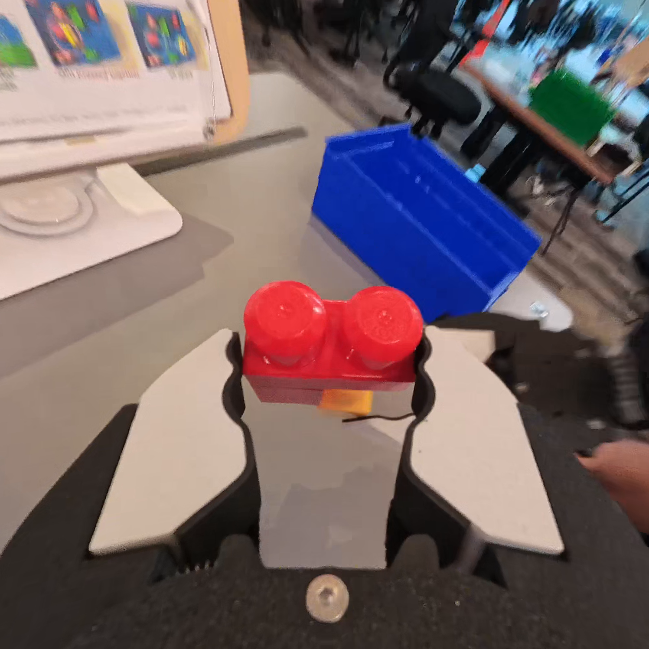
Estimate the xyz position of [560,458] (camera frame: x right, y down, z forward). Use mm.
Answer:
(50, 29, 71)

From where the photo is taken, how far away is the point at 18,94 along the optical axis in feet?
0.746

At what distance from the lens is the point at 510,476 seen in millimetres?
67

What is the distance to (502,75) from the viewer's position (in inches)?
62.45

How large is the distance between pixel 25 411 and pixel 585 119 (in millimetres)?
1831

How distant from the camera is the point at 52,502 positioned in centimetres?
6.4

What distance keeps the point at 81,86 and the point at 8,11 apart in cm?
4.1

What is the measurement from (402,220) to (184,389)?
1.270ft

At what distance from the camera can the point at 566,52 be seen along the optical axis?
202.8 centimetres

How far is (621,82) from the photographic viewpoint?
1949mm

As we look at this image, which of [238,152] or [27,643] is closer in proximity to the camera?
[27,643]

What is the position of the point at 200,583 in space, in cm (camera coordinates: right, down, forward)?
(-1.8, 3.8, 4.7)

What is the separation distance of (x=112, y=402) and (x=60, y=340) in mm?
72

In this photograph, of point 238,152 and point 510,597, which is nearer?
point 510,597

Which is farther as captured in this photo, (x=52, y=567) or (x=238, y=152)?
(x=238, y=152)

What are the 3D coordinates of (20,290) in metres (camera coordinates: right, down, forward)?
(-0.261, -0.026, 0.310)

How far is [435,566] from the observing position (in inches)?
2.04

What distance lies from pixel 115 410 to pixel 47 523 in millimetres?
255

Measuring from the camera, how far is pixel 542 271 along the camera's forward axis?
2.326m

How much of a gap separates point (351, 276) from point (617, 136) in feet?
5.709

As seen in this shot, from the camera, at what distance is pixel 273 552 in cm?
25.9
